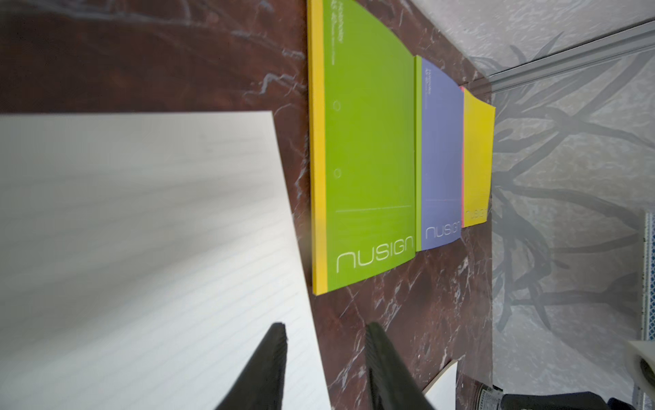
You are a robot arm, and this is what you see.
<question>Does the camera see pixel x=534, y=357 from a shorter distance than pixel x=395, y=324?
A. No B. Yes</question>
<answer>A</answer>
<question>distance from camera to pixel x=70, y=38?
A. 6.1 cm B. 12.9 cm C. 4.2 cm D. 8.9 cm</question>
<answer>D</answer>
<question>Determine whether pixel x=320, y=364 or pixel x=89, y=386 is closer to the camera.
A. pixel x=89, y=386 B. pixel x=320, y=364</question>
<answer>A</answer>
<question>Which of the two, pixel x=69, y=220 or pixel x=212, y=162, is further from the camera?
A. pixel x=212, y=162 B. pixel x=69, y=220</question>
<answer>A</answer>
